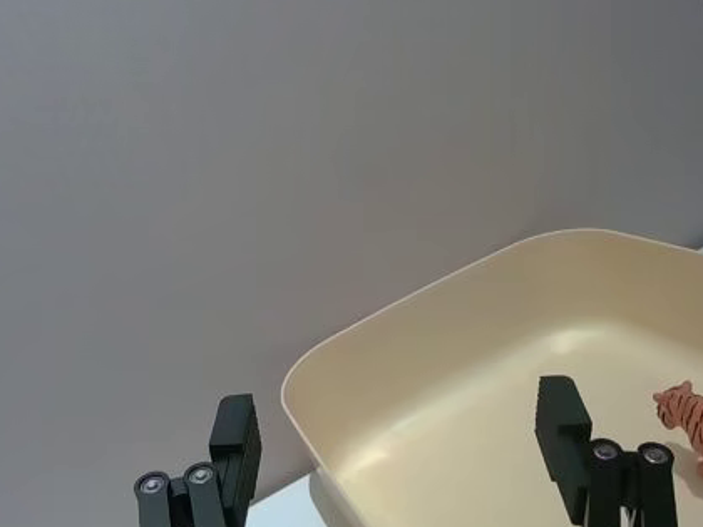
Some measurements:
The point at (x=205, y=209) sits 13.9 inches from the camera.
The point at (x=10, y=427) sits 13.1 inches from the camera.
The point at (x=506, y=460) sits 14.5 inches from the camera.
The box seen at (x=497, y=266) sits 17.2 inches from the camera.
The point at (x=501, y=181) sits 17.1 inches from the camera.
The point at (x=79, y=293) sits 13.1 inches from the camera.
